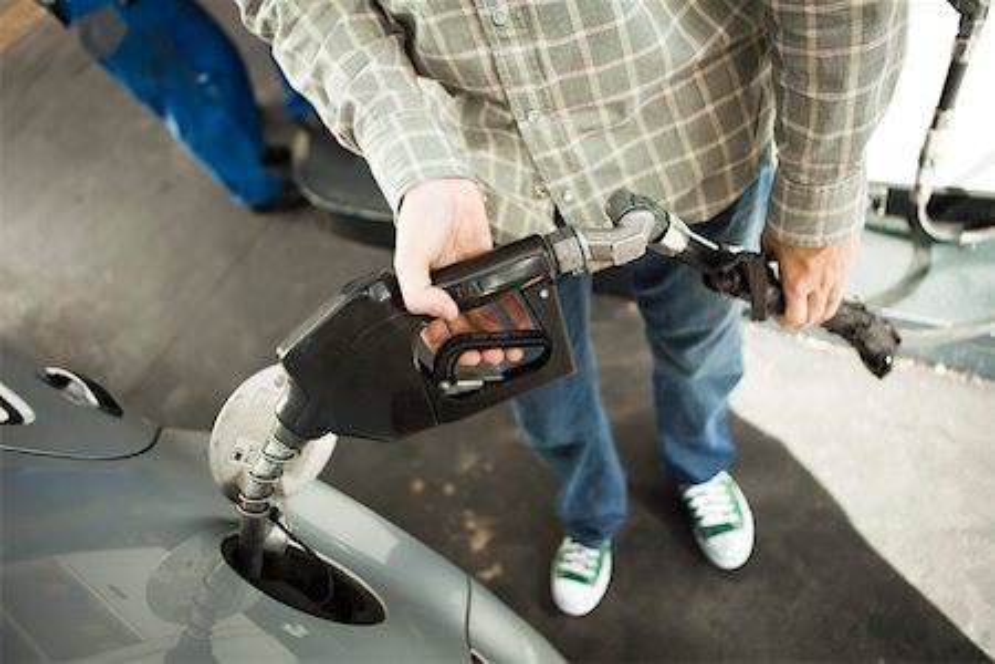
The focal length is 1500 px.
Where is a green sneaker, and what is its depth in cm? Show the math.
Location: (721, 521)
Edge pixels: (708, 481), (737, 567)
Apparent span = √((737 - 708)² + (567 - 481)²) = 91 px
Physical span ≈ 15.3 cm
Distance from the camera = focal length × physical span / apparent span = 1500 × 15.3 / 91 = 252.2 cm
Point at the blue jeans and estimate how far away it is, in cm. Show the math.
Location: (677, 379)
Edge pixels: (562, 521), (770, 162)
Apparent span = √((770 - 562)² + (521 - 162)²) = 415 px
Physical span ≈ 62.6 cm
Distance from the camera = focal length × physical span / apparent span = 1500 × 62.6 / 415 = 226.3 cm
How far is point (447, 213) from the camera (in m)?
1.659
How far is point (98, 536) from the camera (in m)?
1.709
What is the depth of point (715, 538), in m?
2.515
